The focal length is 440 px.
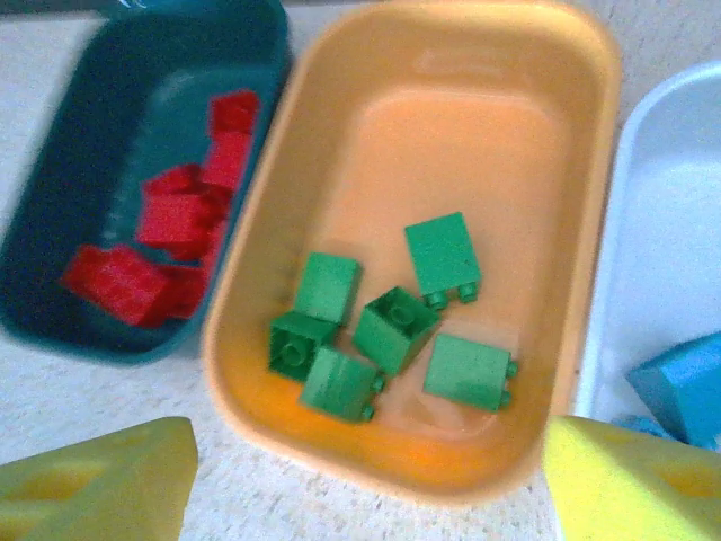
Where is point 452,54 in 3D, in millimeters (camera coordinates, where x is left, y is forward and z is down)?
(-53, 258, -130)

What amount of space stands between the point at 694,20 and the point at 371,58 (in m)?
0.193

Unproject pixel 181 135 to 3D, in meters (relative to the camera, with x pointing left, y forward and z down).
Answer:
(0.139, 0.338, -0.107)

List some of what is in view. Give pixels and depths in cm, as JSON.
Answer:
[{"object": "blue bricks", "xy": [687, 384], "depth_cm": 17.2}, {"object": "teal tray", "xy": [90, 125], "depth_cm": 30.7}, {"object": "red bricks", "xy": [170, 220], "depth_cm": 26.9}]

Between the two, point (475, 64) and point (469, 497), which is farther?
point (475, 64)

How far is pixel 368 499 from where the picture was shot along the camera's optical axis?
0.773 feet

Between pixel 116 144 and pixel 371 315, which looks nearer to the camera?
pixel 371 315

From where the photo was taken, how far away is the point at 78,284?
0.935 feet

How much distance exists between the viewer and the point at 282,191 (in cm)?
24.7

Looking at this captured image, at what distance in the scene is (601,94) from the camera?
198 mm

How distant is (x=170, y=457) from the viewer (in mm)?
82

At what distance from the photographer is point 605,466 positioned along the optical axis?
2.78 inches

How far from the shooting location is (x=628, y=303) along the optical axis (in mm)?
225

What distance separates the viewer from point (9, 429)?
310 millimetres

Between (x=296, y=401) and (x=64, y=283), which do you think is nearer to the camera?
(x=296, y=401)

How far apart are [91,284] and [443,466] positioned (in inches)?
9.00

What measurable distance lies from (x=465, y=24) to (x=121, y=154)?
260 millimetres

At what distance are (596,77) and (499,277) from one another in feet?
0.351
